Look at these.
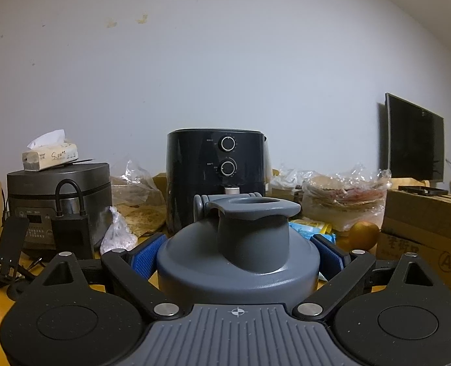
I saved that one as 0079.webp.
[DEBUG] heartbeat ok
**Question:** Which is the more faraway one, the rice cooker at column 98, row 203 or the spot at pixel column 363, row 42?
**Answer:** the spot at pixel column 363, row 42

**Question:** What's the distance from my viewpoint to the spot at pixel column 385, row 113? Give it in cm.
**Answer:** 130.1 cm

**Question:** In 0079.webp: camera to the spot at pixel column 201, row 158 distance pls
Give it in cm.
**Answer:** 56.3 cm

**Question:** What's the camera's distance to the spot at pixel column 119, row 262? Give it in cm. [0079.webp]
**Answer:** 9.2 cm

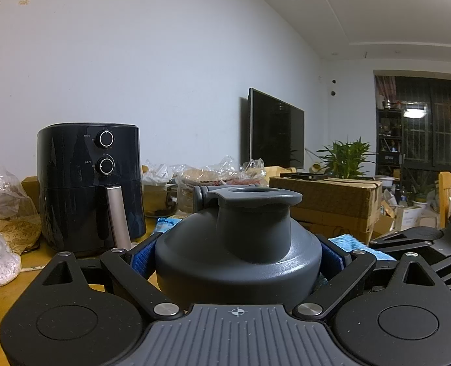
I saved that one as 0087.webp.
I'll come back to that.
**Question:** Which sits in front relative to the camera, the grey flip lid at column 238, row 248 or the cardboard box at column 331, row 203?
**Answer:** the grey flip lid

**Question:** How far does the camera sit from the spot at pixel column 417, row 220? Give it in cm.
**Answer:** 151.2 cm

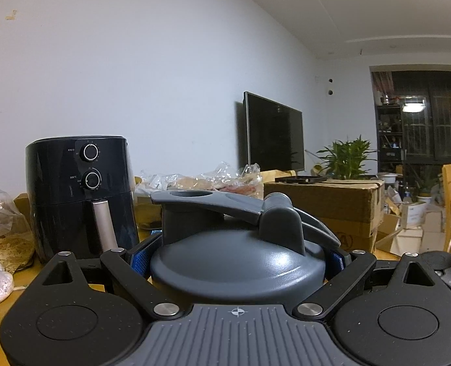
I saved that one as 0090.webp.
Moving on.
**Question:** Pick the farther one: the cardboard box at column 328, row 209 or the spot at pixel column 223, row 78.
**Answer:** the spot at pixel column 223, row 78

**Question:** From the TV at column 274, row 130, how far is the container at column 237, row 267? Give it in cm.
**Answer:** 182.7 cm

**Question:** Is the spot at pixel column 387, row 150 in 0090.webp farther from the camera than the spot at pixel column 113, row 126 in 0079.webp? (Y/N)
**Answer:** Y

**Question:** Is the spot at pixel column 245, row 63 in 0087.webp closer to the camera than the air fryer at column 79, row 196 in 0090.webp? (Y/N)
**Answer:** N

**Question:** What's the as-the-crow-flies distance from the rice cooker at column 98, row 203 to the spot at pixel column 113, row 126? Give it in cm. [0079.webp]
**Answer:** 49.9 cm

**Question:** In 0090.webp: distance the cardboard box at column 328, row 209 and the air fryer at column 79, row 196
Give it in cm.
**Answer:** 48.8 cm

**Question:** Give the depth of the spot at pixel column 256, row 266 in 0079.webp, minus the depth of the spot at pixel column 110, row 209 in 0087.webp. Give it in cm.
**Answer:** -34.8 cm

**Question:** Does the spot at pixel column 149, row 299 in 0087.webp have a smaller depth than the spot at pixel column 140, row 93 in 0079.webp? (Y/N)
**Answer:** Y

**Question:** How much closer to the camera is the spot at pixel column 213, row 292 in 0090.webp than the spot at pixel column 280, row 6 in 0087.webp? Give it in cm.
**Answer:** 175.6 cm

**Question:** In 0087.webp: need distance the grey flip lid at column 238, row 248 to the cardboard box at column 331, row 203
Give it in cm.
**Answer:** 40.8 cm

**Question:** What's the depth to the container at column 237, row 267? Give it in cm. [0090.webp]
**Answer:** 8.9 cm

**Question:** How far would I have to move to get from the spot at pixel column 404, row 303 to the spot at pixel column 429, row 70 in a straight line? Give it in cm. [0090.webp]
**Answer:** 406.3 cm

